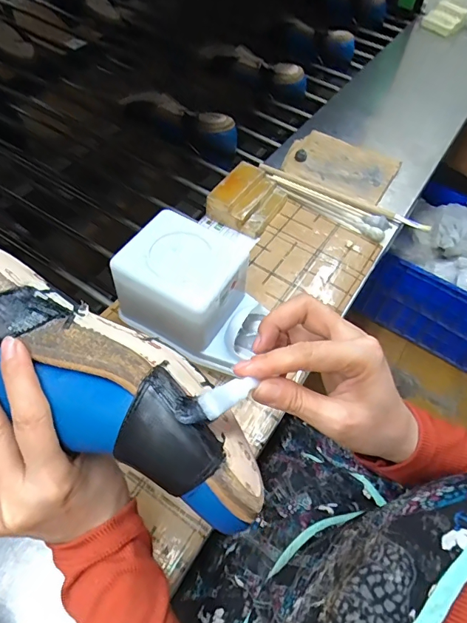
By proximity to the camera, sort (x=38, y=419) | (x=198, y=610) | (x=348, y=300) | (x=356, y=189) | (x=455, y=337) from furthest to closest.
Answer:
(x=455, y=337) → (x=356, y=189) → (x=348, y=300) → (x=198, y=610) → (x=38, y=419)

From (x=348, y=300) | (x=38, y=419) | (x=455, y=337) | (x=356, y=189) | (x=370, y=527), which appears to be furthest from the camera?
(x=455, y=337)

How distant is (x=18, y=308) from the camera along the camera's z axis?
234 millimetres

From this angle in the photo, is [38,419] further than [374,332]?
No

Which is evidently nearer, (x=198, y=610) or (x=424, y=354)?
(x=198, y=610)

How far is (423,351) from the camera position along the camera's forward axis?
1.442 m

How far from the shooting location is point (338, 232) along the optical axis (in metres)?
0.591

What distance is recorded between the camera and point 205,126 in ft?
2.321

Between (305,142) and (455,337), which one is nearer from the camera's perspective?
(305,142)

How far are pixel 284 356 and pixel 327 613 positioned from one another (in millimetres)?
123

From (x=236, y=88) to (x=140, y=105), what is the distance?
254 millimetres

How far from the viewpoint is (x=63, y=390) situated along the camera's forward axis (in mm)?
223

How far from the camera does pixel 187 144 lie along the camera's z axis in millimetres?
729

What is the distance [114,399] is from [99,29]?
109.1 cm

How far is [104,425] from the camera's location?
216 mm

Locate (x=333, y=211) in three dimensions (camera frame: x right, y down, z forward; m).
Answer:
(0.148, -0.148, 0.618)

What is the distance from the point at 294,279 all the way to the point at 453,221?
3.207 ft

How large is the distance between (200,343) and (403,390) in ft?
3.718

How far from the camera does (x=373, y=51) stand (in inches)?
41.20

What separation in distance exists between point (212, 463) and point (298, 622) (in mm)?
97

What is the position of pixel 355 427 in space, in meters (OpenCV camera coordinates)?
(0.072, 0.068, 0.246)

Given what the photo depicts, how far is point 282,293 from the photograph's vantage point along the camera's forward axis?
519 mm

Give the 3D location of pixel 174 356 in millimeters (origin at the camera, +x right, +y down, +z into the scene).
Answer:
(-38, 28, 264)
